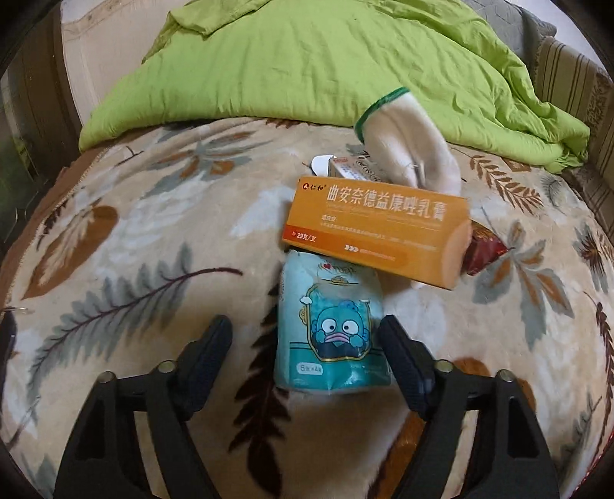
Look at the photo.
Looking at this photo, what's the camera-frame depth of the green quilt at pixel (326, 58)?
271mm from the camera.
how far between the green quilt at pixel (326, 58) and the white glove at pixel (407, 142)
Close to 277mm.
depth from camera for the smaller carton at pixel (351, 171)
Looks like 163mm.
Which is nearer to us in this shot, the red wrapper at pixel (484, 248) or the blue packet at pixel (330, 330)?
The blue packet sits closer.
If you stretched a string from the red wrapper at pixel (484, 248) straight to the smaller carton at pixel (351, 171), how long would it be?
~112mm
